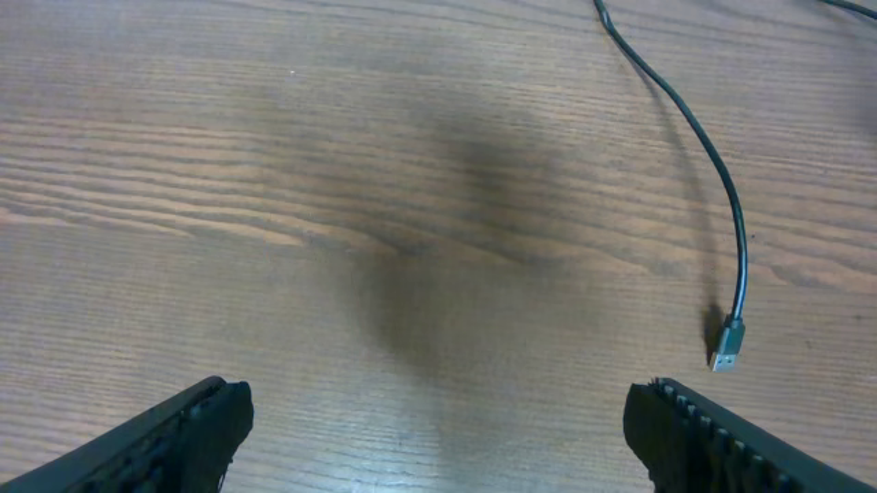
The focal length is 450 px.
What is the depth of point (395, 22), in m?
0.349
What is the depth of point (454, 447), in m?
0.250
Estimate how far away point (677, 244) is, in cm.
28.9
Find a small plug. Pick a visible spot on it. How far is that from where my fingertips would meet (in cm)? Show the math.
Where the fingertips would meet: pixel (437, 404), depth ≈ 9.5 cm
Small plug: pixel (722, 360), depth ≈ 26.2 cm
Ahead = object depth − fingertip depth = 26.2 − 9.5 = 16.7 cm
Right of the fingertips ≈ 16.8 cm
Down from the fingertips ≈ 3.4 cm
Straight-line distance = √(ahead² + right² + down²) = √(16.7² + 16.8² + 3.4²) = 23.9 cm
